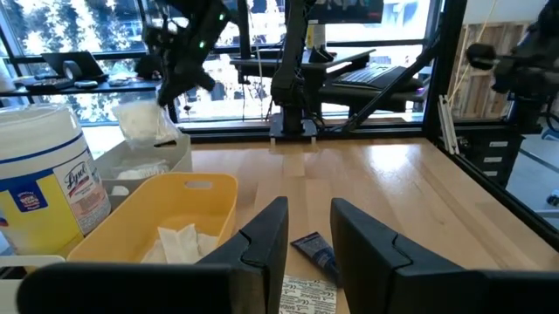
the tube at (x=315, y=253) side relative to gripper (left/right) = right
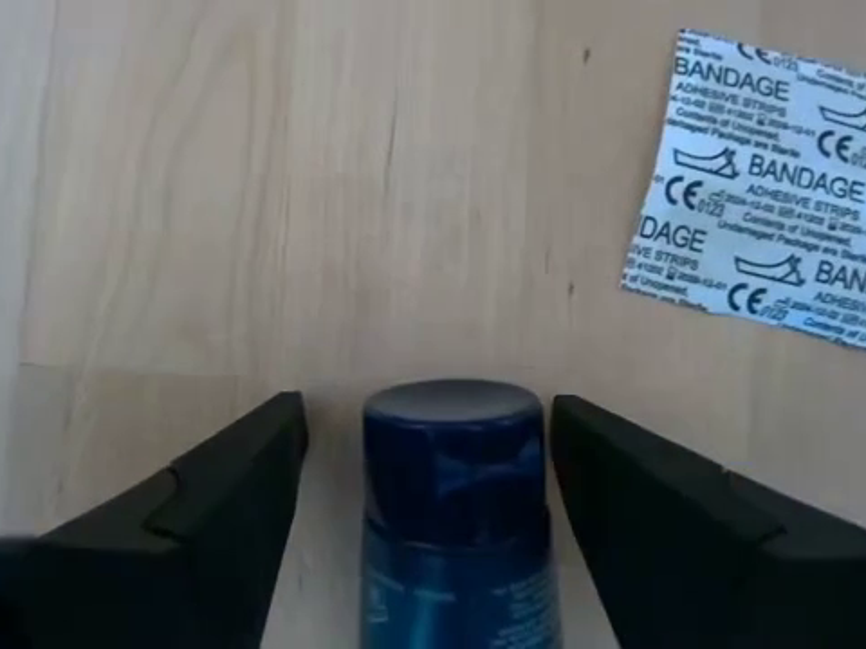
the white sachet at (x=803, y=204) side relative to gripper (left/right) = right
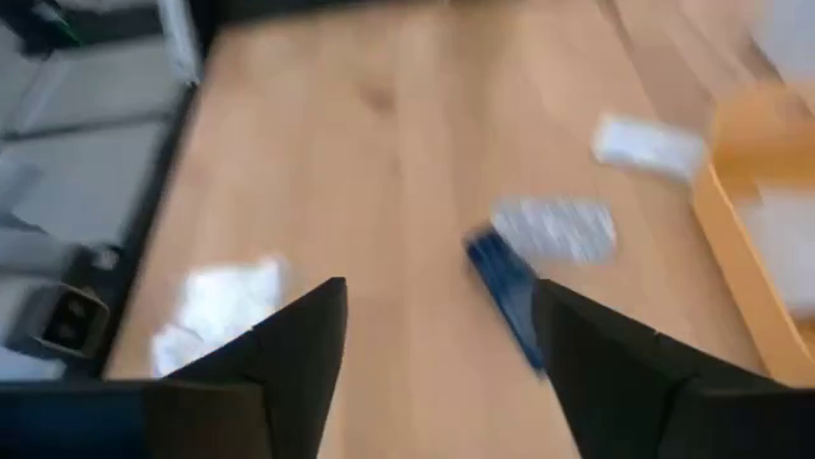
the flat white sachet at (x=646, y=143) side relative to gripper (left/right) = right
